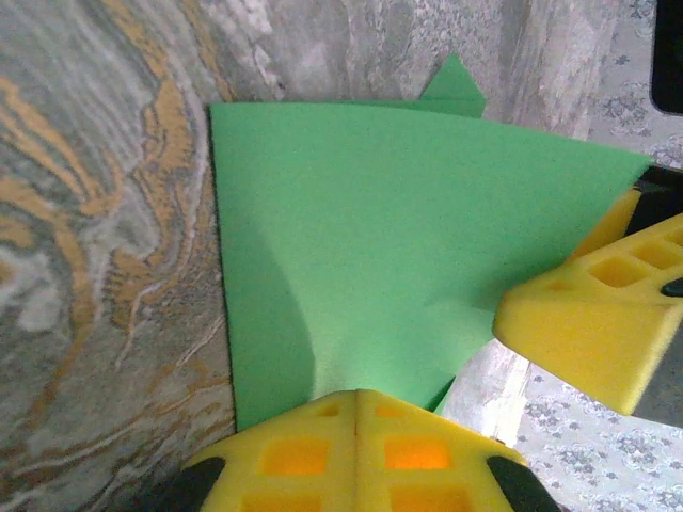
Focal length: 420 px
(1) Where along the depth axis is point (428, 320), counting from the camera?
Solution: roughly 115 millimeters
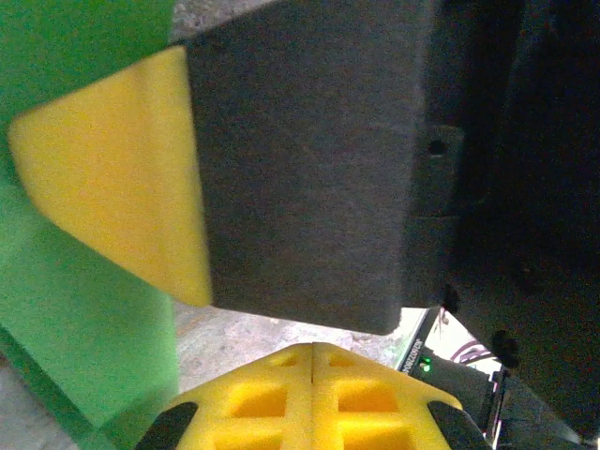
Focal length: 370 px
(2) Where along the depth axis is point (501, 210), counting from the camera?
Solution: roughly 62 millimeters
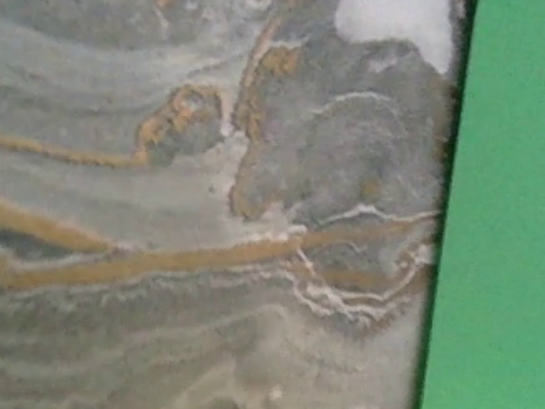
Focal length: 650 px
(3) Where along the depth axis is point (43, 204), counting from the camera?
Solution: roughly 59 millimeters
